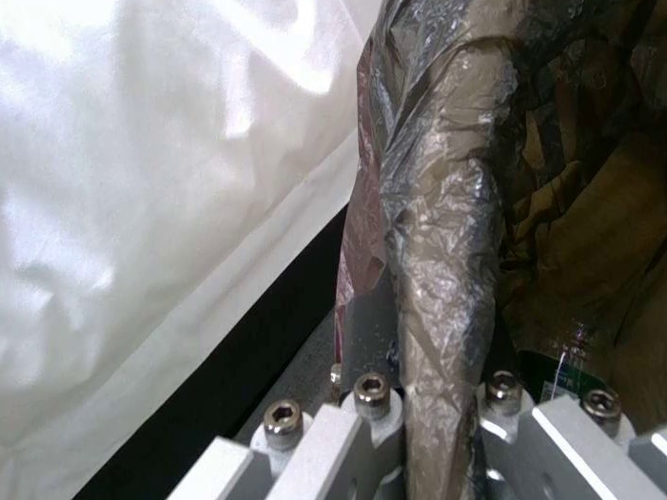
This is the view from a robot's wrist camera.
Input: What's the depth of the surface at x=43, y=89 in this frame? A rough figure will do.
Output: Approx. 19 cm.
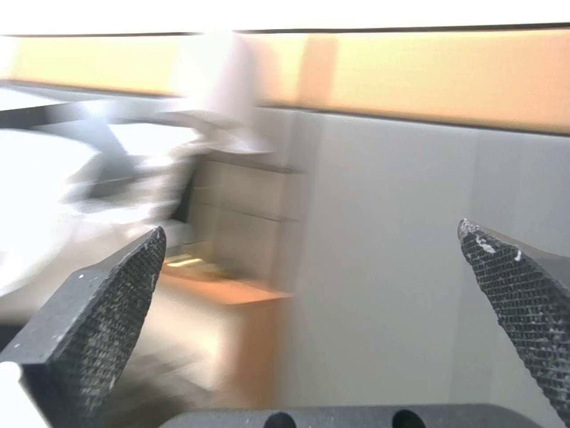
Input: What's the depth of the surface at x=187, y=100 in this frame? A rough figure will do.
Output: Approx. 77 cm.
